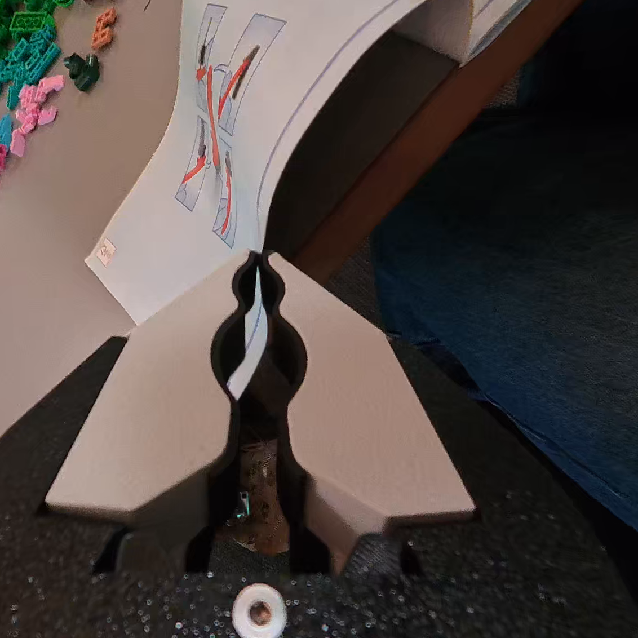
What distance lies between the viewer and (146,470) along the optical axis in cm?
6.7

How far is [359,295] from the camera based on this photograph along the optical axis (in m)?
0.764

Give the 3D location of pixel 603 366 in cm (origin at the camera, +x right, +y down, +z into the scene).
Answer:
(13.1, 2.1, 24.0)

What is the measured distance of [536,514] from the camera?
7.0 cm

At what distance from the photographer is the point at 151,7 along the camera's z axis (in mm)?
250

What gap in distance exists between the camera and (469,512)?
2.73 inches

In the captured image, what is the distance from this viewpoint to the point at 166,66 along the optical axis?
23.0 centimetres

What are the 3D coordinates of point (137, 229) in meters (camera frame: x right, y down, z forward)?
(-0.091, -0.045, 0.211)

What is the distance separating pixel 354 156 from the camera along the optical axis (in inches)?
6.52

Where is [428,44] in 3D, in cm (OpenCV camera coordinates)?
(3.6, -9.6, 16.1)

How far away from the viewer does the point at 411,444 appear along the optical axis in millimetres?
78

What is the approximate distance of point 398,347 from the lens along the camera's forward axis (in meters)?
0.098

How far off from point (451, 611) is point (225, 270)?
0.284 feet
